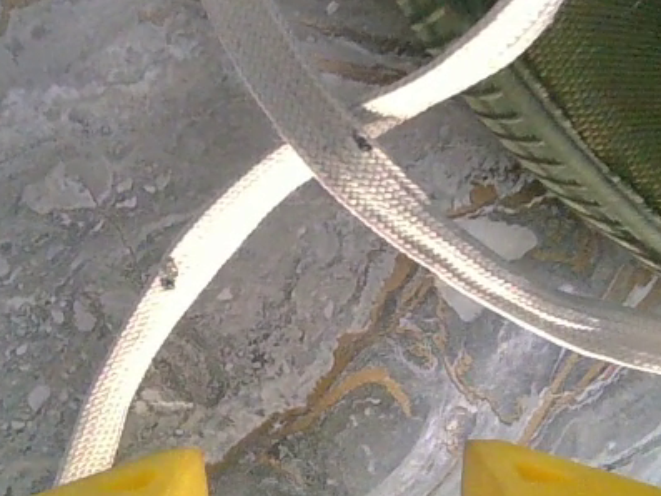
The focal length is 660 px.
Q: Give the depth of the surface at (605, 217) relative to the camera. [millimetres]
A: 101 millimetres
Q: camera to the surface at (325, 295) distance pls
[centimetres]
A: 12.0 centimetres
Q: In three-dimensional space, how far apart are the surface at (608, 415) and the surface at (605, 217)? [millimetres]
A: 56 millimetres
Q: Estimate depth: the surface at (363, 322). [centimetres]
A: 12.2 centimetres
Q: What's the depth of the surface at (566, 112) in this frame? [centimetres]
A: 9.1 centimetres
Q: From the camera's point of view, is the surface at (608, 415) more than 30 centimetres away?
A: No
